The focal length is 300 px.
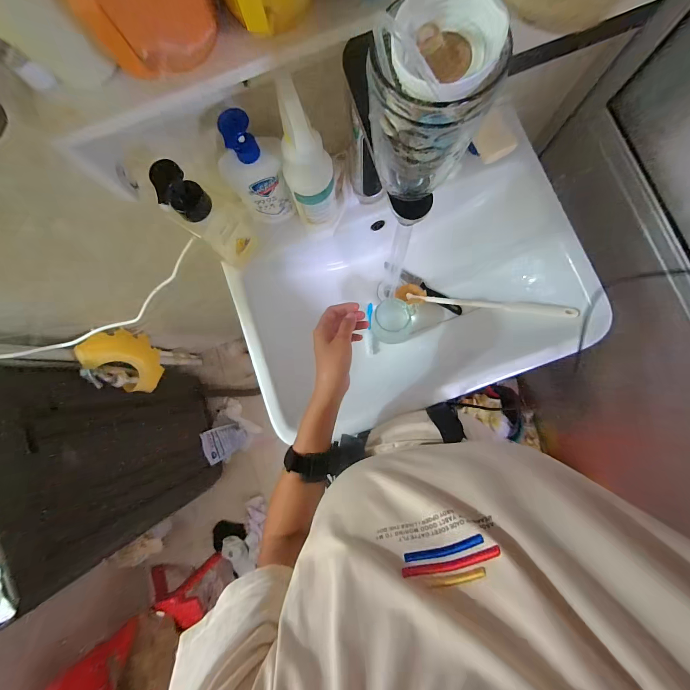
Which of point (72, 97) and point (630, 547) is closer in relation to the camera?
point (630, 547)

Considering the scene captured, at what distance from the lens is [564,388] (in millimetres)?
1018

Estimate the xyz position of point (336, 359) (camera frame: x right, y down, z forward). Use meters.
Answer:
(-0.011, 0.019, 0.390)

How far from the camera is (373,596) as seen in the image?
0.20 metres

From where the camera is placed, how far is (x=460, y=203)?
1.997ft

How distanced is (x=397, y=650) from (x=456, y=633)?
0.04 m

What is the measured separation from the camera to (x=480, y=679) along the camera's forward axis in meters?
0.15

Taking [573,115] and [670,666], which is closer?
[670,666]

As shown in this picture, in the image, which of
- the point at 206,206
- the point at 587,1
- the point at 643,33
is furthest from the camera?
the point at 643,33

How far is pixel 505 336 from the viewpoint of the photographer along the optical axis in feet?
1.97

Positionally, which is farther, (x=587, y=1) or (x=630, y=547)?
(x=630, y=547)

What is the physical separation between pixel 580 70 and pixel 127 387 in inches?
50.39

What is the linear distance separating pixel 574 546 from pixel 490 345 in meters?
0.47

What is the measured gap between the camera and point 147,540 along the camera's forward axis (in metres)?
1.16

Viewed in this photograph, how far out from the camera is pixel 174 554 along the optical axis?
1199 mm

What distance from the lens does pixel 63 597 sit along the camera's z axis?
0.92 m

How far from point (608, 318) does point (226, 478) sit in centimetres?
145.4

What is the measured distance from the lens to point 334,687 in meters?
0.17

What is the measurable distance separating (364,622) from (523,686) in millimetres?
85

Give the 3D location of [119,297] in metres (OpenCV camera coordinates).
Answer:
(-0.541, -0.115, 0.729)

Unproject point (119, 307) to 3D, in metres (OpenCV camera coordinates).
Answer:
(-0.561, -0.094, 0.757)

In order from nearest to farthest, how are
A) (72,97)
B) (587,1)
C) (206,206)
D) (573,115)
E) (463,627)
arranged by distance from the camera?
(587,1) → (463,627) → (72,97) → (206,206) → (573,115)

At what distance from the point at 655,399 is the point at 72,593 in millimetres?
1697
